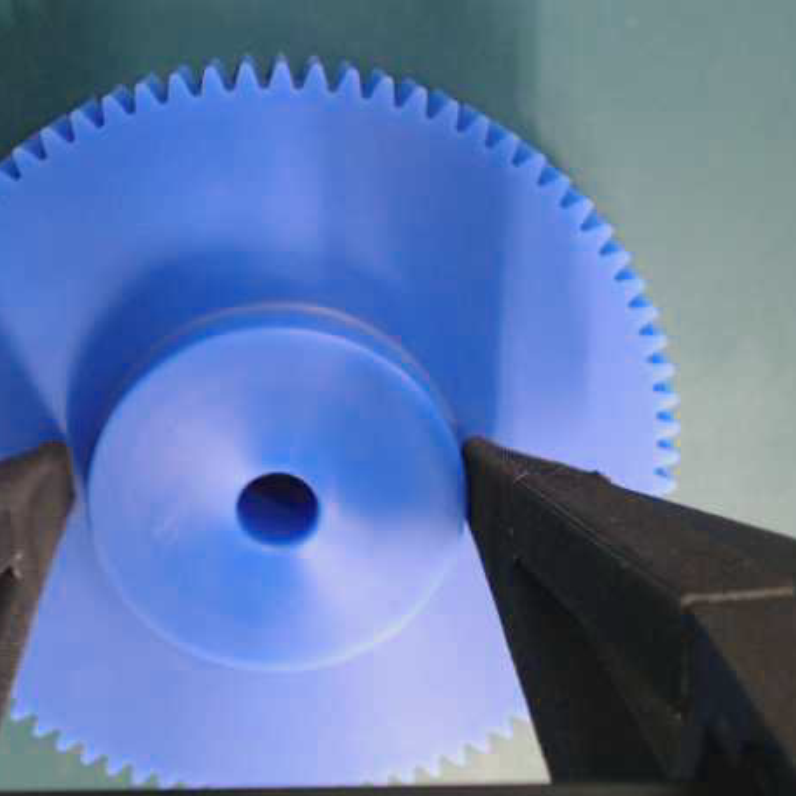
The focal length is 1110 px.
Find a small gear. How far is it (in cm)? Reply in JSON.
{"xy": [266, 419], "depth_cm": 16.0}
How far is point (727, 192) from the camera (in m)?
0.176
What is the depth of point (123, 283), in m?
0.161
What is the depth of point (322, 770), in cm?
18.8
